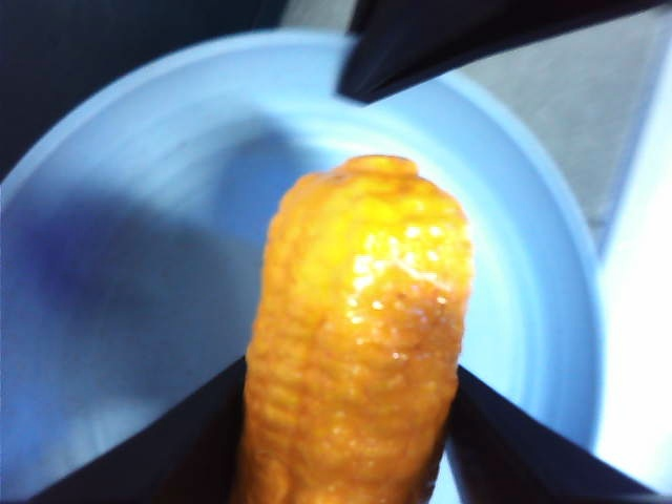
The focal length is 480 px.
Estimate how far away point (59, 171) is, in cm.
14.1
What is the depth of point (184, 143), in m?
0.167
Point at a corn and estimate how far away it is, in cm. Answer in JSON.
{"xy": [356, 337], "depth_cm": 8.0}
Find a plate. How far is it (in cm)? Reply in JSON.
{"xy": [125, 263], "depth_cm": 15.5}
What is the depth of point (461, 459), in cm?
10.0
